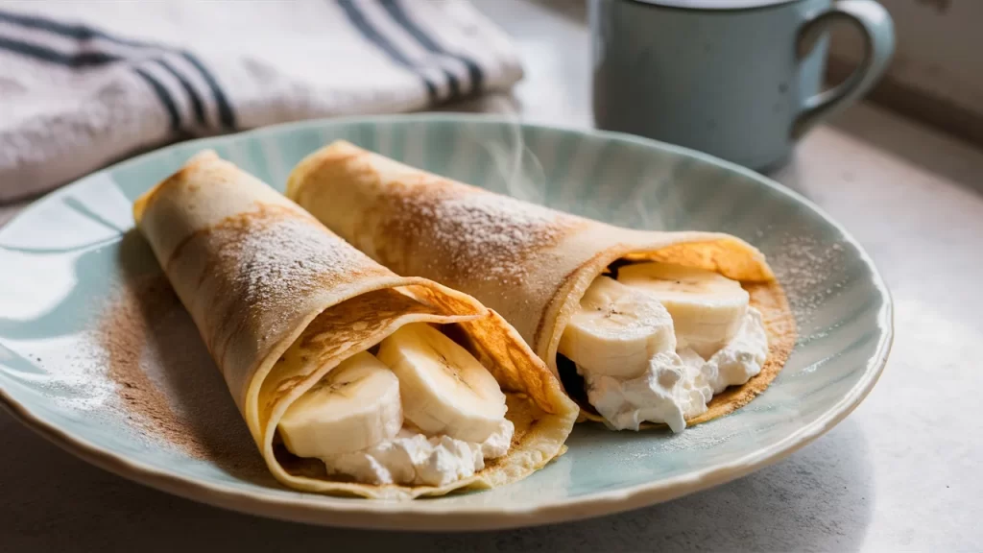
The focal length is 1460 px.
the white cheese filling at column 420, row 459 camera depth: 37.7 cm.
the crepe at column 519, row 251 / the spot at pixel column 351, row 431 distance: 8.9 cm.
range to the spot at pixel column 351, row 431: 37.8 cm.
